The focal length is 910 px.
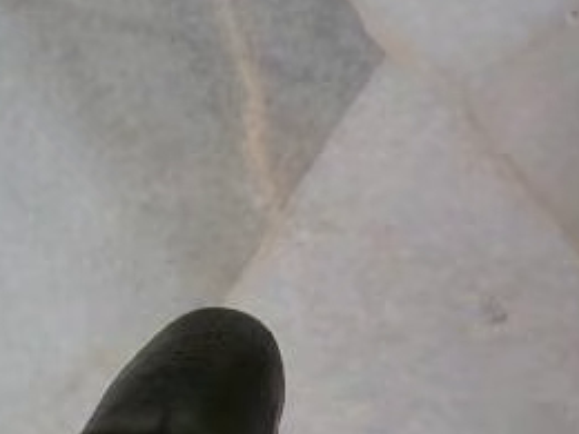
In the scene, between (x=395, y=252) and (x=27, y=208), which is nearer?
(x=395, y=252)

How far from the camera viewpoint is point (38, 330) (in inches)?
22.21

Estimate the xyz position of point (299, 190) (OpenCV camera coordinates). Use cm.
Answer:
(0.6, -1.4, 53.0)

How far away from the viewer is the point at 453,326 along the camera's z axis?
1.627 feet

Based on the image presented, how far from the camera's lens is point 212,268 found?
1.766 feet

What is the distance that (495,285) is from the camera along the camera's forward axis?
49.1 cm

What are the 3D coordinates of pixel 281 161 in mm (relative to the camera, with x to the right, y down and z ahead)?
(-4, -30, 535)

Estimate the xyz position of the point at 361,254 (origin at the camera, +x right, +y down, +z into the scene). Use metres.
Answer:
(0.040, 0.022, 0.515)

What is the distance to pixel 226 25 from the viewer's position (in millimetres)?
556

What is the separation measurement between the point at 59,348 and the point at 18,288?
0.044 m

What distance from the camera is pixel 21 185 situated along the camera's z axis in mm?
581

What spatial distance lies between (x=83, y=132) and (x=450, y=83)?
219mm

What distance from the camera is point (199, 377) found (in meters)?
0.088

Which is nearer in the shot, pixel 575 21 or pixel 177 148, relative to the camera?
pixel 575 21

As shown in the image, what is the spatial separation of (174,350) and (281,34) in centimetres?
46.5

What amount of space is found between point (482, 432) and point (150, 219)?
0.228 meters

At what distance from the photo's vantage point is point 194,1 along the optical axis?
0.564 meters

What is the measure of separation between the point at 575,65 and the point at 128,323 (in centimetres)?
29.5

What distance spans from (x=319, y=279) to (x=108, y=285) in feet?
0.414

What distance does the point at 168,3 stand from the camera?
0.569m
